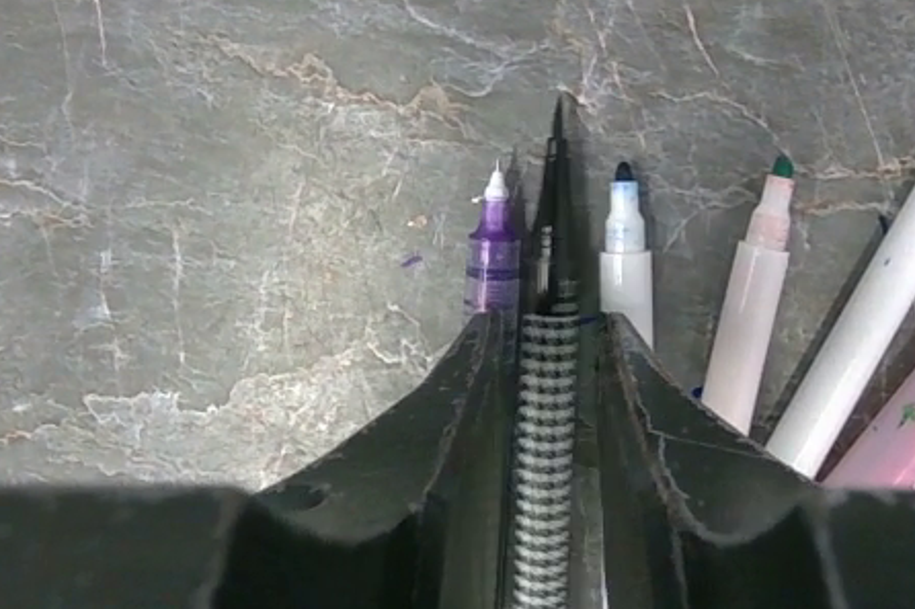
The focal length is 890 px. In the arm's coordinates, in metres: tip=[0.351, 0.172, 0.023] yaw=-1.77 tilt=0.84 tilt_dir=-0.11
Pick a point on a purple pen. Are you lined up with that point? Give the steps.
Purple pen: pixel (495, 242)
Spot straight below the gripper: (552, 326)
Offset right in the image ≈ -0.010 m
Offset up in the image ≈ 0.014 m
Image right, in the arm's axes = (cos(yaw), sin(yaw)) = (cos(-1.77), sin(-1.77)) = (-0.198, -0.980)
Image up, in the arm's axes = (-sin(yaw), cos(yaw)) = (0.980, -0.198)
Move = offset right · image right + offset up · image up = -0.010 · (-0.198, -0.980) + 0.014 · (0.980, -0.198) = (0.016, 0.007) m
Goal = tip + move = (0.351, 0.172) + (0.016, 0.007) = (0.367, 0.179) m
Length of the move = √(0.016² + 0.007²) = 0.017 m
Lined up (within 0.02 m)? 0.017 < 0.02, so yes
